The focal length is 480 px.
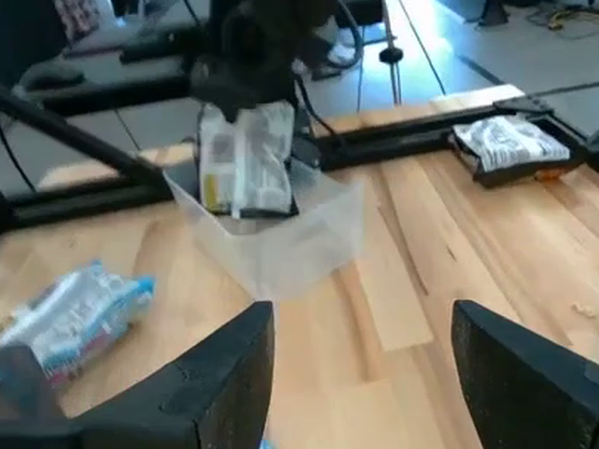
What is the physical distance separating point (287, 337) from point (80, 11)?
4.82m

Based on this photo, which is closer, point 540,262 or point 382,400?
point 382,400

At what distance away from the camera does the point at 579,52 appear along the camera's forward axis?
3155mm

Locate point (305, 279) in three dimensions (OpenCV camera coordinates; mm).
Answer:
(6, 51, 444)

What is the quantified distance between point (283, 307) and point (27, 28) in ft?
14.39

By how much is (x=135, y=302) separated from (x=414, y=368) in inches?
9.55

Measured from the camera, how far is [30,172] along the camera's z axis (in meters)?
0.74

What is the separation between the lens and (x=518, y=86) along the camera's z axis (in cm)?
285.7

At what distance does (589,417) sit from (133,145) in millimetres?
853

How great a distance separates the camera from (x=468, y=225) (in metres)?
0.48

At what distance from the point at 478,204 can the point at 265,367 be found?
46.3 cm

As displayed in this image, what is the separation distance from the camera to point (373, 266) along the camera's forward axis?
0.45 m

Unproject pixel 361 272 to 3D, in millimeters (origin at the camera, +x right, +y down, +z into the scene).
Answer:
(59, 45, 449)

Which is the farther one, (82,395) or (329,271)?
(329,271)

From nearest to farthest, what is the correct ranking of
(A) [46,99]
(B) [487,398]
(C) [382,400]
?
(B) [487,398] < (C) [382,400] < (A) [46,99]

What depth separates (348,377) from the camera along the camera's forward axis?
0.35 metres

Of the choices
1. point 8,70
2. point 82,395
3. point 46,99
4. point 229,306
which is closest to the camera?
point 82,395

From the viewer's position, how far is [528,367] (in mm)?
71

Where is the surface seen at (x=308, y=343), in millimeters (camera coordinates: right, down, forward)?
(8, 97, 390)

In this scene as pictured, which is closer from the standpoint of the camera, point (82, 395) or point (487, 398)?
point (487, 398)

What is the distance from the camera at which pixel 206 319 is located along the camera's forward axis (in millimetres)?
433

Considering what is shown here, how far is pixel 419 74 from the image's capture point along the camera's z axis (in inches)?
129.74

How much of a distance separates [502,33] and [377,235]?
3.93 meters
